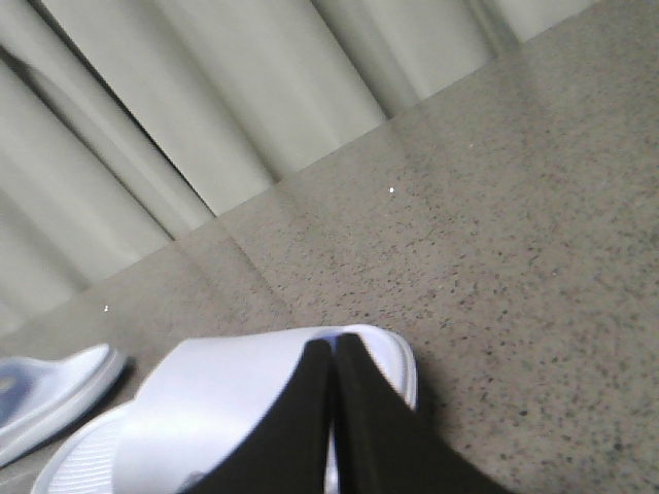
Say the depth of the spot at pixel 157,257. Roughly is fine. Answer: Approximately 68 centimetres
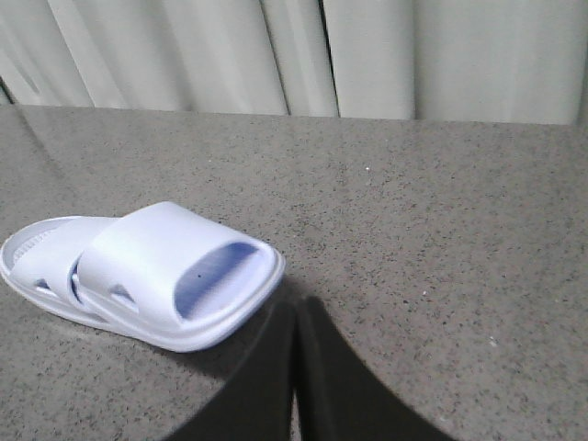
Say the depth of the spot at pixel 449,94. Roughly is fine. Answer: Approximately 52 centimetres
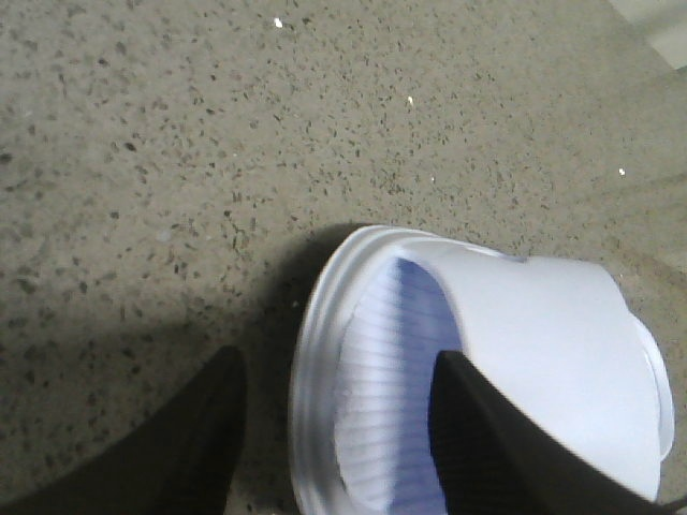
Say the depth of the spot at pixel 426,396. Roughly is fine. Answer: Approximately 15 centimetres
